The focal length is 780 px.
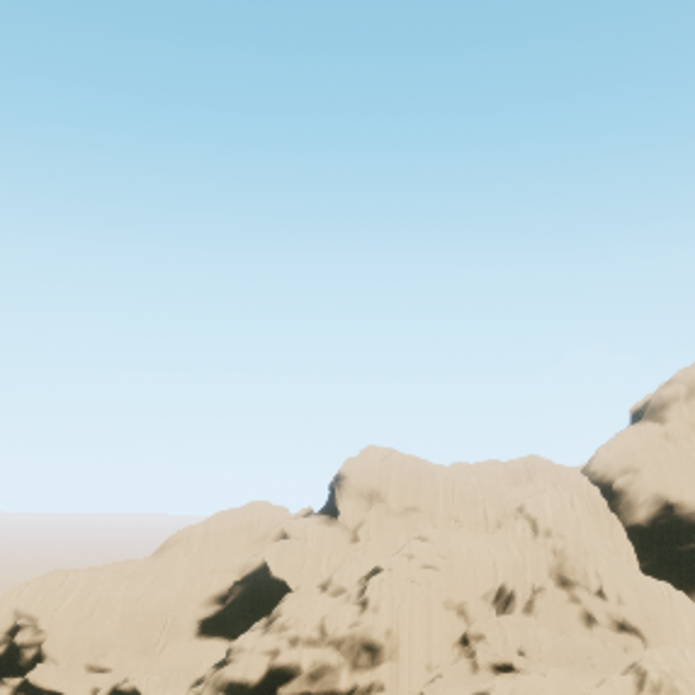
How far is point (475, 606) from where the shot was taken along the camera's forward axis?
182 ft

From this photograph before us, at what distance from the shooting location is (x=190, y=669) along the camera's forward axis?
59.9 meters

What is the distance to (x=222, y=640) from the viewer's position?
6370 cm

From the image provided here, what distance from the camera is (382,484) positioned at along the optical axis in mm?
69544

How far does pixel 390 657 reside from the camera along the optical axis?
5166 cm

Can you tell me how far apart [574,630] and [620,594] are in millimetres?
4685

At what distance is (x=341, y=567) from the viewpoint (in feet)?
196

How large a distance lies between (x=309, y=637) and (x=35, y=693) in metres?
24.2

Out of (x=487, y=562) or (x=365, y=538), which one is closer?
(x=487, y=562)

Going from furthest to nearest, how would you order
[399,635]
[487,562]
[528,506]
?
[528,506] > [487,562] > [399,635]

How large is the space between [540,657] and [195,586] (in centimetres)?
3316

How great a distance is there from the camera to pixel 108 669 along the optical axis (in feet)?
201

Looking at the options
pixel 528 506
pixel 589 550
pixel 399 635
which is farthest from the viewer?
pixel 528 506

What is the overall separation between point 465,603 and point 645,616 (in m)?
14.4

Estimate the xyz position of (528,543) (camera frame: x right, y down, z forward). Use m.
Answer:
(14.99, 16.71, 62.63)

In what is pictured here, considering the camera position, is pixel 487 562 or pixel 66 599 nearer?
pixel 487 562

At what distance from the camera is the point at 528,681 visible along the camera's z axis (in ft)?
148

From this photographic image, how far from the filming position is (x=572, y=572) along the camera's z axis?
60.4 meters

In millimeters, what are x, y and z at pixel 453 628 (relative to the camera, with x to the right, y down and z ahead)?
(7682, 20692, 54510)

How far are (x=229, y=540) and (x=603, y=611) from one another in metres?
38.1

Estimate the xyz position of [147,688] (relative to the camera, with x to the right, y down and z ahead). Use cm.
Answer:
(-1454, 2551, 5591)

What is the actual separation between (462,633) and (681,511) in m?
34.0

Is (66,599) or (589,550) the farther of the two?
(66,599)
